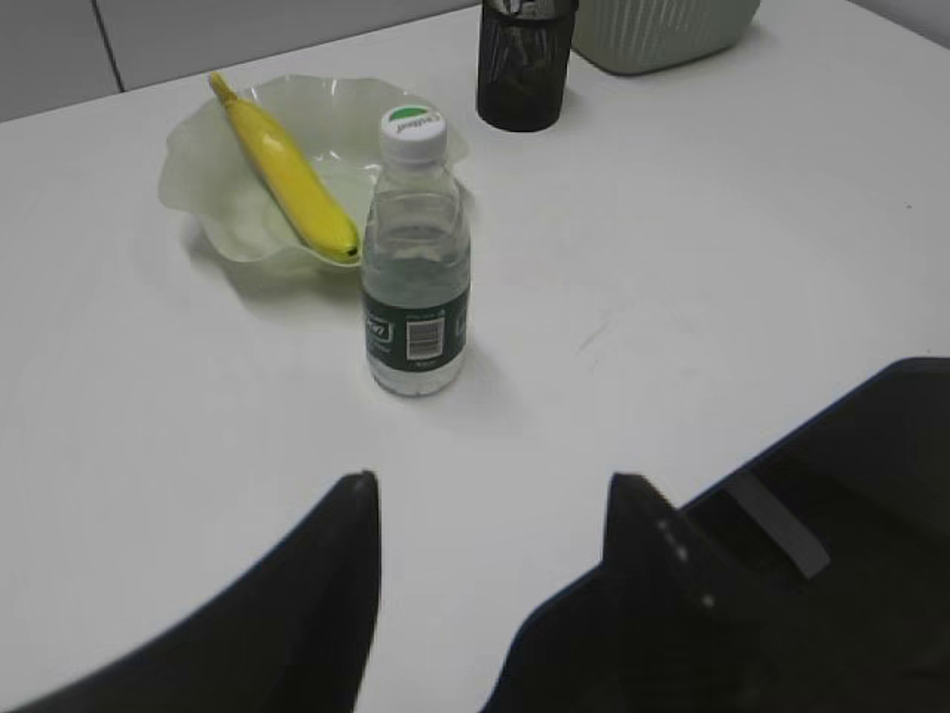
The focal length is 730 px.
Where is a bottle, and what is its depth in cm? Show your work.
Location: (417, 248)
Opposite edges: (364, 251), (469, 251)
Apparent size = 469 − 364 = 105 px
Real size ≈ 5.4 cm
Distance from the camera = focal length × real size ÷ apparent size = 730 × 5.4 ÷ 105 = 37.5 cm
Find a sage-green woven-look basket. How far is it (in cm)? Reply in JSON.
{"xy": [625, 36], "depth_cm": 67.9}
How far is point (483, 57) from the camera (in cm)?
61.5
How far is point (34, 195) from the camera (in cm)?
54.7
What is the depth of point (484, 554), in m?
0.372
